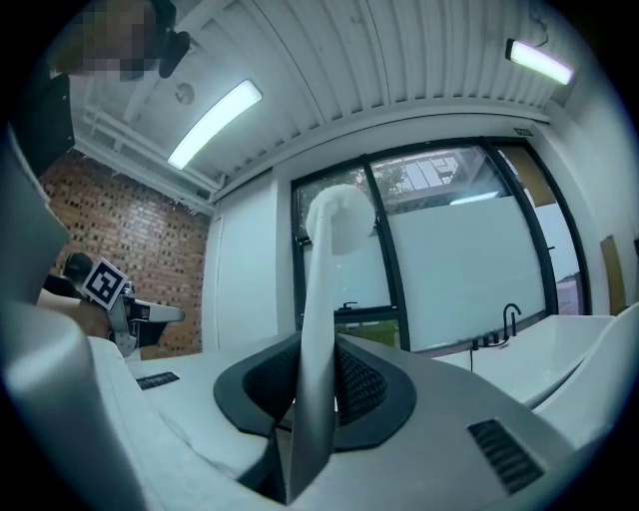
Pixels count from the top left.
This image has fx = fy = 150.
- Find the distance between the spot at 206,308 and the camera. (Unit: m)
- 2.523 m
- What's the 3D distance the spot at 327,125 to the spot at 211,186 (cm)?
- 267.6 cm
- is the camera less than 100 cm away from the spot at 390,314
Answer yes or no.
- no
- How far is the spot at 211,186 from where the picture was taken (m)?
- 2.772 m
